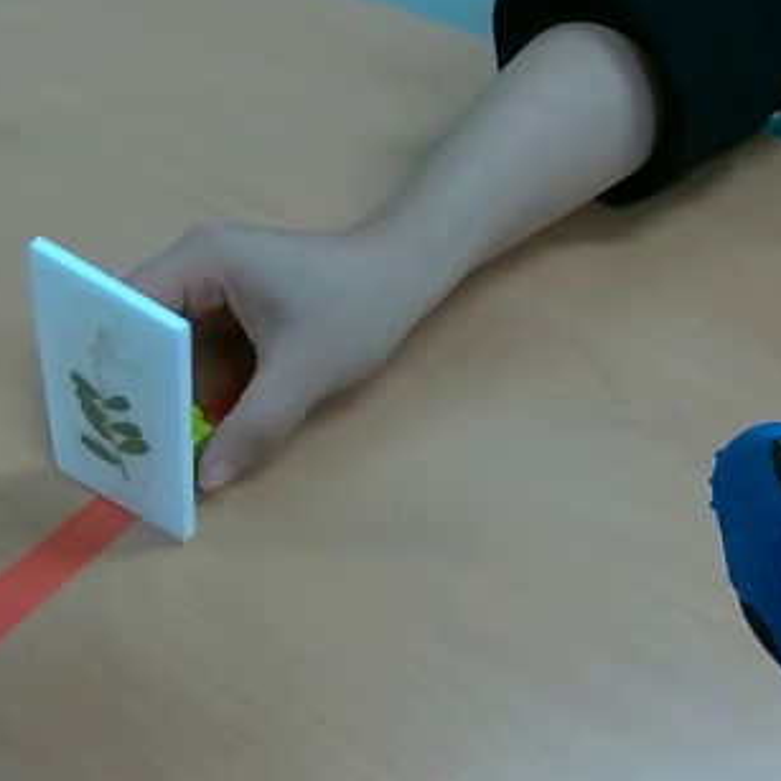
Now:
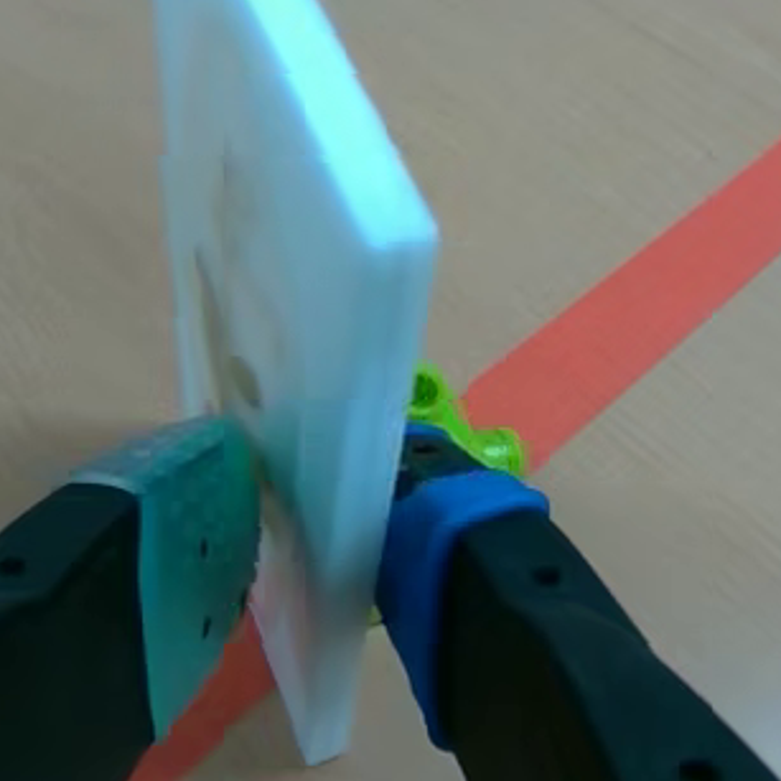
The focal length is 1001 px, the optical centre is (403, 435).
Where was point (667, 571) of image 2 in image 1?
[289, 470]
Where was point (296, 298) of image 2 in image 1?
[113, 361]
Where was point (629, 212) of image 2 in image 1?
hidden
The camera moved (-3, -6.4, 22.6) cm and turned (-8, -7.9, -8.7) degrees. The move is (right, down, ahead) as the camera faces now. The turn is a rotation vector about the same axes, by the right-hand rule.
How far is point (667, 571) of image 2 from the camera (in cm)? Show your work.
In image 1: (289, 470)
Lens distortion: small
Corrected for the turn = (289, 470) rotated by (8, 7.9, 8.7) degrees = (434, 323)
Parallax in y = 323 − 571 = -248 px
Pixels from centre = 323 − 435 = -112 px
Depth = (focal length × move down − pixels from centre × move ahead) / parallax = (1001 × (-6.4) − (-112) × 22.6) / (-248) = (-6406.4 − (-2531.2)) / (-248) = -3875.2 / (-248) = 15.6 cm
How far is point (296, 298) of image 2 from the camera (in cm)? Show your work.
In image 1: (113, 361)
Lens distortion: small
Corrected for the turn = (113, 361) rotated by (8, 7.9, 8.7) degrees = (277, 190)
Parallax in y = 190 − 298 = -108 px
Pixels from centre = 190 − 435 = -245 px
Depth = (focal length × move down − pixels from centre × move ahead) / parallax = (1001 × (-6.4) − (-245) × 22.6) / (-108) = (-6406.4 − (-5537)) / (-108) = -869.4 / (-108) = 8.0 cm
